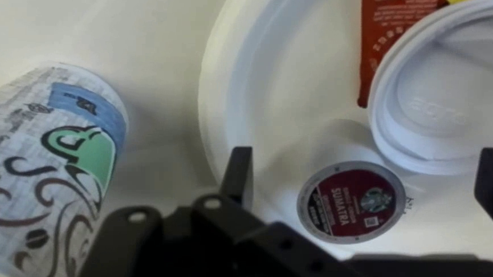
[request] How wide does the coffee capsule measure?
[A] 0.082 meters [B] 0.046 meters [C] 0.026 meters
[reply] [B]
[request] What distance is there between the small white bowl at (x=464, y=95) and the white plate at (x=225, y=72)?
[A] 0.173 meters [B] 0.110 meters
[reply] [B]
[request] Along the viewing direction, how far away is the red packet?
[A] 0.176 meters [B] 0.109 meters
[reply] [A]
